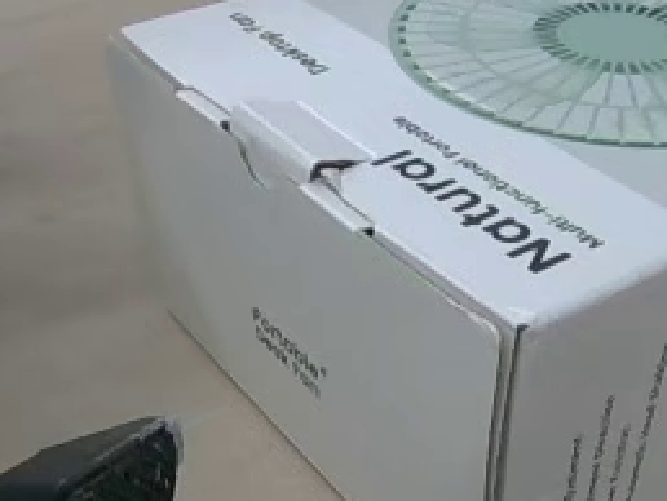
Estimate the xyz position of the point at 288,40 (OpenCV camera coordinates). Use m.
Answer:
(-0.010, -0.050, 0.253)

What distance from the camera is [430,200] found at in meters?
0.19

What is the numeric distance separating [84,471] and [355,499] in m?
0.16

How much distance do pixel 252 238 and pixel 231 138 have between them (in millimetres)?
23

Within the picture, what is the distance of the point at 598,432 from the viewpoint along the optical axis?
18.7 cm

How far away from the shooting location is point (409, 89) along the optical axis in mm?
229

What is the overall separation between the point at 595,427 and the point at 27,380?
0.16m

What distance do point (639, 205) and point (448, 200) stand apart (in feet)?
0.12

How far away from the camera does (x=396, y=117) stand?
21.9 cm

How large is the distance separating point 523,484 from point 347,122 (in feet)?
0.28

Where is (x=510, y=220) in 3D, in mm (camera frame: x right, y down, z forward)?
(32, -5, 184)

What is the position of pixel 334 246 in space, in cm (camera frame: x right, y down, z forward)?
(0.1, 0.0, 19.5)

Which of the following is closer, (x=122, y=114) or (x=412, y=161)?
(x=412, y=161)

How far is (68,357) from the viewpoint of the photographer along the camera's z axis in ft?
0.94

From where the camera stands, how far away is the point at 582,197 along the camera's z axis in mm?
189

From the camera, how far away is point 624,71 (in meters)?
0.23

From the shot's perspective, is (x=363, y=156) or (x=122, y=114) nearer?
(x=363, y=156)

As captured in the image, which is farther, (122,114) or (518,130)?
(122,114)

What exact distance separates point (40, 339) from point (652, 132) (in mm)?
177

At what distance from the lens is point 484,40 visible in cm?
24.8

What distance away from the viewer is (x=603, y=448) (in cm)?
19.1
